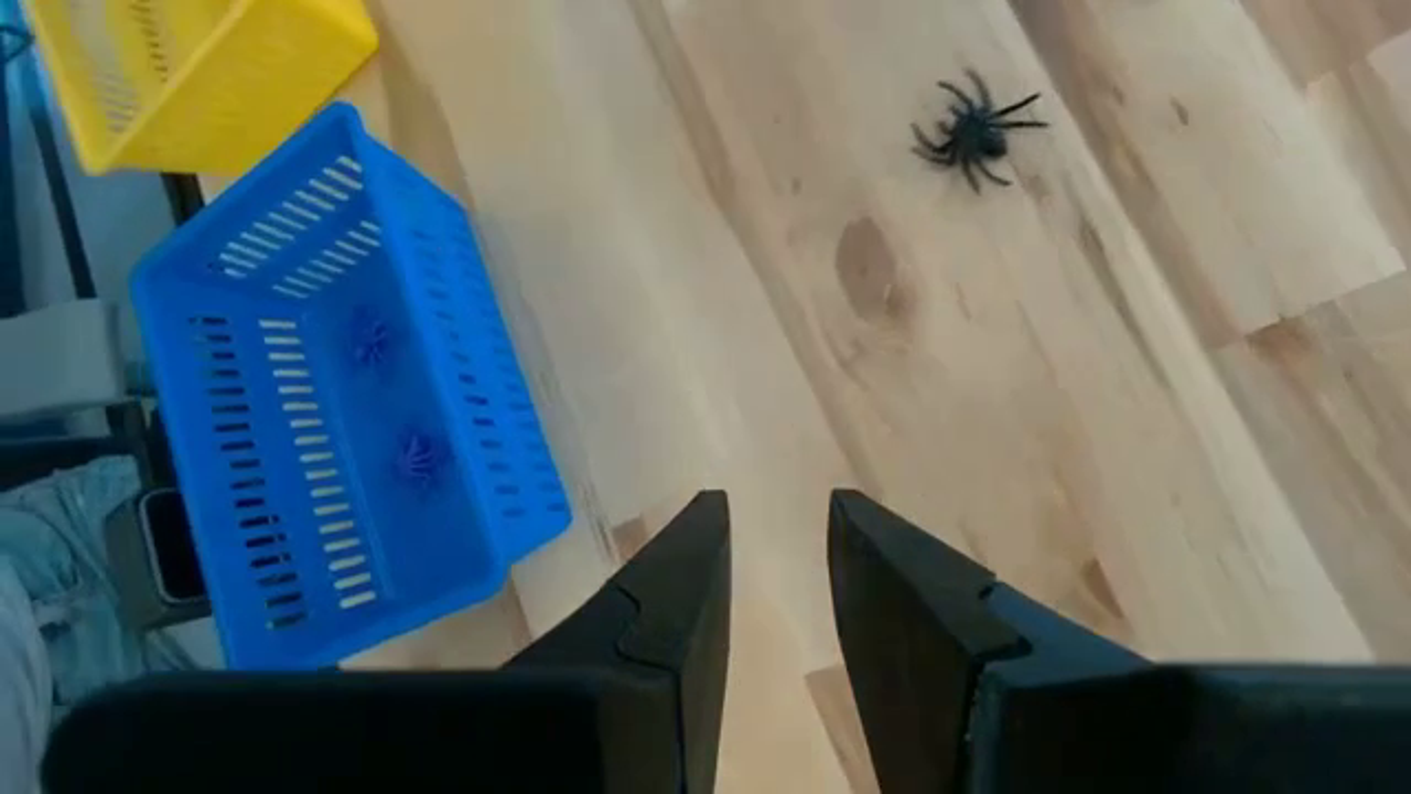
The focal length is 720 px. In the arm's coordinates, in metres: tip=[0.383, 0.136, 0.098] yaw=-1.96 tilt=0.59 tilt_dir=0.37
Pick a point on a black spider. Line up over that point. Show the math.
Black spider: pixel (977, 144)
Spot straight below the gripper: (909, 482)
Error right in the image: about 0.020 m
Error up in the image: about 0.094 m
Image right, in the arm's axes = (cos(yaw), sin(yaw)) = (cos(-1.96), sin(-1.96)) = (-0.379, -0.925)
Image up, in the arm's axes = (-sin(yaw), cos(yaw)) = (0.925, -0.379)
Move = error right * image right + error up * image up = 0.020 * (-0.379, -0.925) + 0.094 * (0.925, -0.379) = (0.079, -0.054) m
Goal = tip + move = (0.383, 0.136) + (0.079, -0.054) = (0.462, 0.082) m
Length of the move = sqrt(0.079^2 + (-0.054)^2) = 0.096 m
Lined up already (within 0.02 m)? 0.096 >= 0.02, so no
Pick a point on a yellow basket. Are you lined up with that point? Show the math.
Yellow basket: pixel (192, 78)
Spot straight below the gripper: (909, 482)
Error right in the image: about -0.228 m
Error up in the image: about 0.136 m
Image right, in the arm's axes = (cos(yaw), sin(yaw)) = (cos(-1.96), sin(-1.96)) = (-0.379, -0.925)
Image up, in the arm's axes = (-sin(yaw), cos(yaw)) = (0.925, -0.379)
Move = error right * image right + error up * image up = -0.228 * (-0.379, -0.925) + 0.136 * (0.925, -0.379) = (0.212, 0.159) m
Goal = tip + move = (0.383, 0.136) + (0.212, 0.159) = (0.595, 0.295) m
Length of the move = sqrt(0.212^2 + 0.159^2) = 0.265 m
Lined up (within 0.02 m)? 0.265 >= 0.02, so no
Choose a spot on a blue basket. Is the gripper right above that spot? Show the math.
Blue basket: pixel (375, 488)
Spot straight below the gripper: (909, 482)
Error right in the image: about -0.201 m
Error up in the image: about -0.007 m
Image right, in the arm's axes = (cos(yaw), sin(yaw)) = (cos(-1.96), sin(-1.96)) = (-0.379, -0.925)
Image up, in the arm's axes = (-sin(yaw), cos(yaw)) = (0.925, -0.379)
Move = error right * image right + error up * image up = -0.201 * (-0.379, -0.925) + (-0.007) * (0.925, -0.379) = (0.070, 0.189) m
Goal = tip + move = (0.383, 0.136) + (0.070, 0.189) = (0.453, 0.325) m
Length of the move = sqrt(0.070^2 + 0.189^2) = 0.202 m
Lined up (within 0.02 m)? 0.202 >= 0.02, so no
